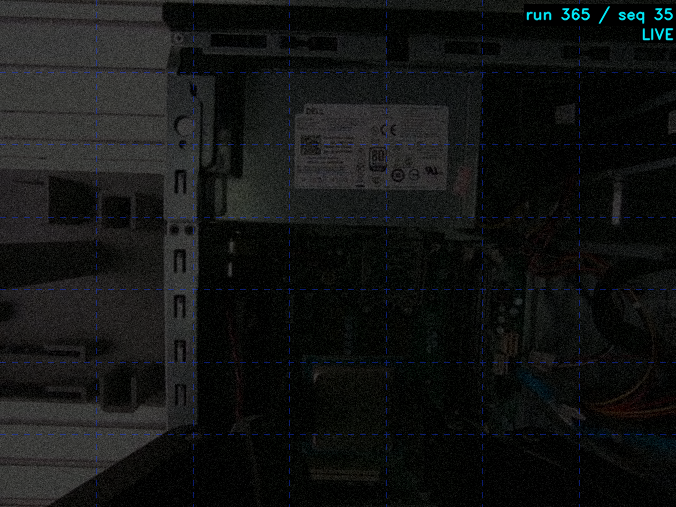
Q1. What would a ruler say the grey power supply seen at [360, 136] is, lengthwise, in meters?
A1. 0.119 metres

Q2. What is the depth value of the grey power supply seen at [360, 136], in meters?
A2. 0.212 metres

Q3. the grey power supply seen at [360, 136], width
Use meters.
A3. 0.078 metres

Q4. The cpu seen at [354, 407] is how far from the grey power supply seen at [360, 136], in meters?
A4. 0.130 metres

